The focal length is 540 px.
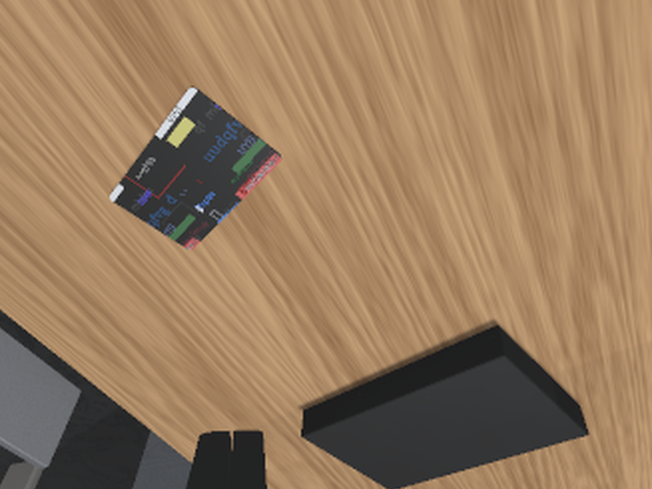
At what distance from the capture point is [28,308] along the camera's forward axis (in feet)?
1.16

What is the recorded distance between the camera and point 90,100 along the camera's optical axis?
0.25 meters

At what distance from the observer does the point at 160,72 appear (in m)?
0.24

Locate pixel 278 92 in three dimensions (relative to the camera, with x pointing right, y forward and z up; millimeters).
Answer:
(-22, 245, 67)

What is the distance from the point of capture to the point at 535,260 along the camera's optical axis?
11.86 inches

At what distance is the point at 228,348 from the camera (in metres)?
0.37

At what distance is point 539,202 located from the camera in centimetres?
27.7

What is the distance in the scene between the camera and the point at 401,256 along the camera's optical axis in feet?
1.00

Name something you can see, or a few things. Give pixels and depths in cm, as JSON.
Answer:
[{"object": "box", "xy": [445, 414], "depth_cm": 36.2}, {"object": "card", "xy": [194, 170], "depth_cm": 27.3}]

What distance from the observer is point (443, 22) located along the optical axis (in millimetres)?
224
